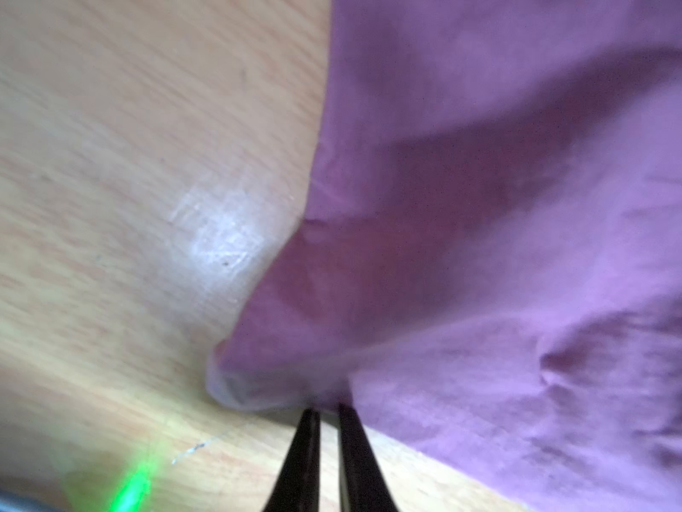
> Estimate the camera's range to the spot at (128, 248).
7 cm
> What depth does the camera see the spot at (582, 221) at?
7 cm
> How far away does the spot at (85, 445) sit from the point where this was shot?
9 cm
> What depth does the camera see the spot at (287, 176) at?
7 cm
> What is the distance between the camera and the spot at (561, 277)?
8 cm
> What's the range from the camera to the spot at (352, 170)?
7 cm
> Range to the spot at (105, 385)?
9 cm
